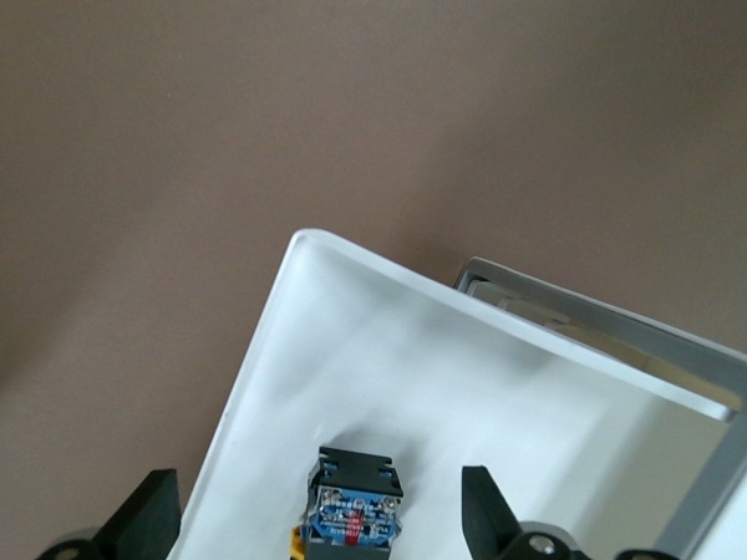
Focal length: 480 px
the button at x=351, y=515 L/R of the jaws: right
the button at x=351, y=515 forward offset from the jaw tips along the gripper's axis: 2.0 centimetres
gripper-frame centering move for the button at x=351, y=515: 1.1 centimetres right, 2.7 centimetres down
